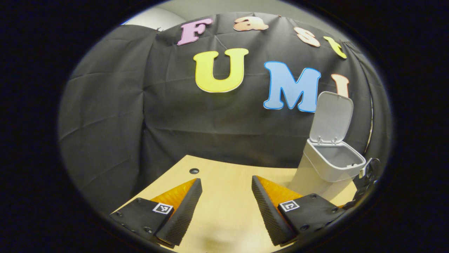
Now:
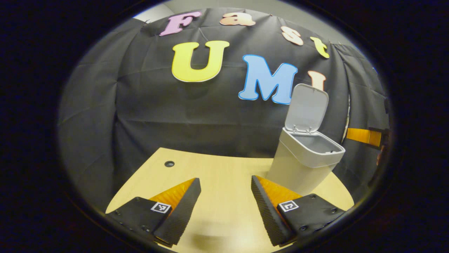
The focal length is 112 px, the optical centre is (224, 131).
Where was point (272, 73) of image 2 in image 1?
[296, 80]
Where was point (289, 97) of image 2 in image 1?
[315, 104]
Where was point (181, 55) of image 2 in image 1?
[203, 65]
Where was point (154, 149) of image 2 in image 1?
[181, 156]
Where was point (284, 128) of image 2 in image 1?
[308, 140]
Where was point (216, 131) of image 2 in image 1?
[242, 141]
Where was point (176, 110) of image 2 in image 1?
[203, 120]
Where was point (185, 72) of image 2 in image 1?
[209, 82]
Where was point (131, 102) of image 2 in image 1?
[157, 111]
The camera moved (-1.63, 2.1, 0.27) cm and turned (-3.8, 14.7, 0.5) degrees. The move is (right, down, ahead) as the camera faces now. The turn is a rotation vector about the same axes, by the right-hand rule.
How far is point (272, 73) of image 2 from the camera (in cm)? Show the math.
Same point in image 1: (296, 80)
Lens distortion: too large to triangulate
Depth by eye ~ 56.0 cm
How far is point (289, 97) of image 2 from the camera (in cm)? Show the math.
Same point in image 1: (315, 104)
Lens distortion: too large to triangulate
Depth by eye ~ 60.0 cm
